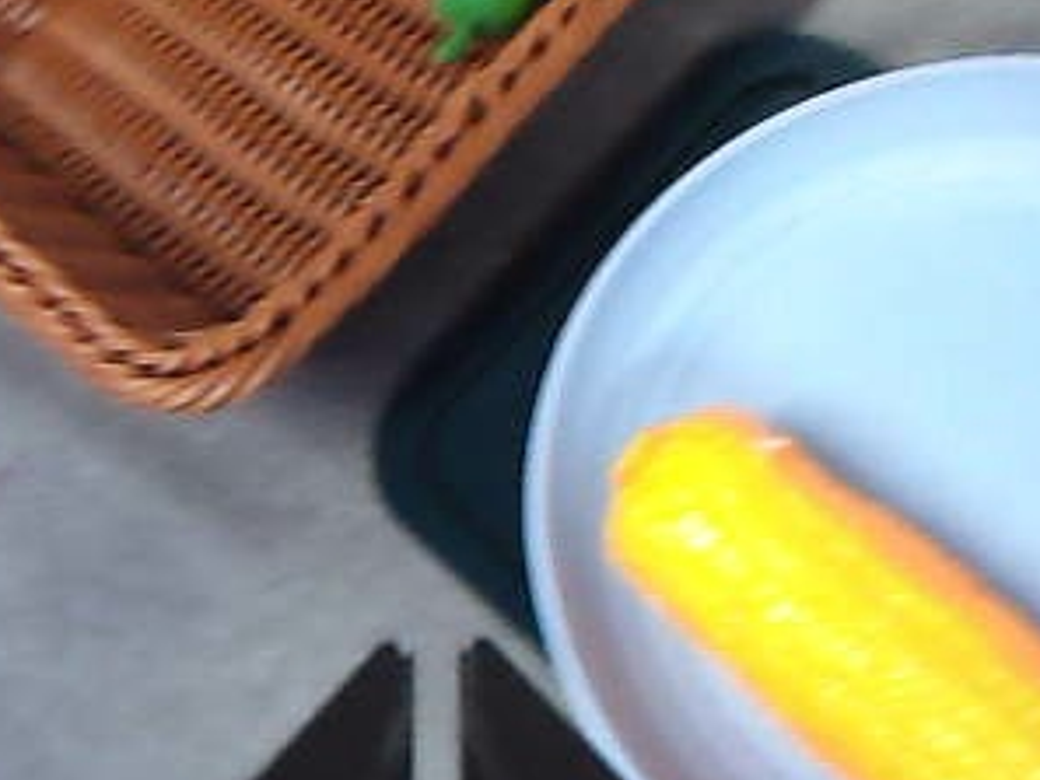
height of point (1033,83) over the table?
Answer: 3.0 centimeters.
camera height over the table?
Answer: 35.2 centimeters.
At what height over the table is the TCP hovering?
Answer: 23.1 centimeters.
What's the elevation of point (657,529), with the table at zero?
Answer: 4.9 centimeters.
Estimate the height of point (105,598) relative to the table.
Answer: 0.0 centimeters.
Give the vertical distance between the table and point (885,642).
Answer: 4.5 centimeters.
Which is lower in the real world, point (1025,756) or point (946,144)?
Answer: Point (946,144).
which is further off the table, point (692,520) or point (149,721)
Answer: Point (692,520).
